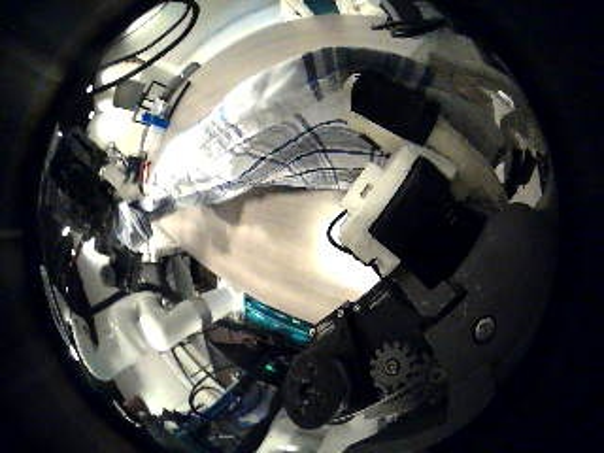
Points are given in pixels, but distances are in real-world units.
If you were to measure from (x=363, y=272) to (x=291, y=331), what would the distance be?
317 millimetres

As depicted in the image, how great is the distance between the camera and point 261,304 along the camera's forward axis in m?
0.405

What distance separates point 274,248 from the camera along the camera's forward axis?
11.23 inches

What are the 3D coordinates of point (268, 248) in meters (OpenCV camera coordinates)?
(-0.058, 0.053, 0.290)

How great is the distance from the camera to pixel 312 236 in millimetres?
253

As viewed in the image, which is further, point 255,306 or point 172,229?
point 172,229

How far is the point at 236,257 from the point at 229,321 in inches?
13.32

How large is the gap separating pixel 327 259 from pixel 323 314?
0.371 ft

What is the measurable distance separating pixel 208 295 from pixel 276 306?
0.251 metres

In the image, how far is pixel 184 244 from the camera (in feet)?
1.462

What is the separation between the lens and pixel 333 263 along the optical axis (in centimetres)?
23.8

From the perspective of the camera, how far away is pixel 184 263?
3.508 ft

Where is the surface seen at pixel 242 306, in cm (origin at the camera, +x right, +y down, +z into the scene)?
(-18.6, 28.9, 42.8)

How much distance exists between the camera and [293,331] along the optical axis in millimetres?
367

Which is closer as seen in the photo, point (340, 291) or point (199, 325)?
point (340, 291)

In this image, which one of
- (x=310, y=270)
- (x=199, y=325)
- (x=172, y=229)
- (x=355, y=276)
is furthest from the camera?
(x=172, y=229)

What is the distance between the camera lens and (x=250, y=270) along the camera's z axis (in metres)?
0.314

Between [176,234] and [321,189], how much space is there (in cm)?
59.6

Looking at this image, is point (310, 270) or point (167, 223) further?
point (167, 223)

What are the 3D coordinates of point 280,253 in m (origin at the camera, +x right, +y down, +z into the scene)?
(-0.033, 0.062, 0.280)

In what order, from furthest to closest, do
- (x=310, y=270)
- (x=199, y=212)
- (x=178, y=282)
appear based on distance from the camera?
1. (x=178, y=282)
2. (x=199, y=212)
3. (x=310, y=270)

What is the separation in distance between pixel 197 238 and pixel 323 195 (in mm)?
414

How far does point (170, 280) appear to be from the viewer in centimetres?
115.7
